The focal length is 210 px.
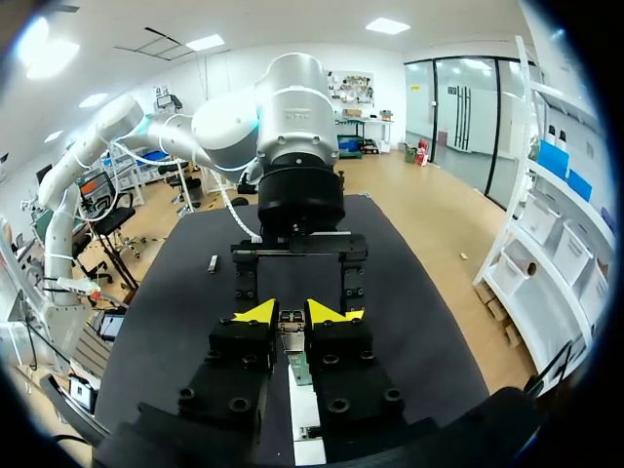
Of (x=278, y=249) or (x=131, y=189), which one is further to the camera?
(x=131, y=189)

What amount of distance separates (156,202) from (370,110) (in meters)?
4.298

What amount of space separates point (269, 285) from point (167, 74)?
4.437m

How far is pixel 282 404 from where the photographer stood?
8.01 inches

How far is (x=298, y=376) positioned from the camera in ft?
0.585

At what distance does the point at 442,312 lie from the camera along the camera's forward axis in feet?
0.942

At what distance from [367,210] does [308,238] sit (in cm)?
46.5

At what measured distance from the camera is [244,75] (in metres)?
2.818

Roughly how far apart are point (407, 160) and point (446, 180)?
101.2 centimetres

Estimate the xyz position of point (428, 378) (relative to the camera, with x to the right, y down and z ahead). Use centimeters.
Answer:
(19.1, 22.4, 19.7)

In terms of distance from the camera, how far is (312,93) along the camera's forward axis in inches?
7.99

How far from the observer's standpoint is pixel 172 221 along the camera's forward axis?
2.178 meters

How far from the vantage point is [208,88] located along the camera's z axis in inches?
111.21

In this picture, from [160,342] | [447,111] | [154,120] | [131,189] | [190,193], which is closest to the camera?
[160,342]

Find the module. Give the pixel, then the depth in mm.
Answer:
(291, 327), 117 mm

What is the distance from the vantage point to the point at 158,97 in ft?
8.788

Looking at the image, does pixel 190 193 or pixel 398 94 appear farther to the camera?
pixel 398 94

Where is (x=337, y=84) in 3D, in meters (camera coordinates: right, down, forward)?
(0.716, -2.689, 3.139)
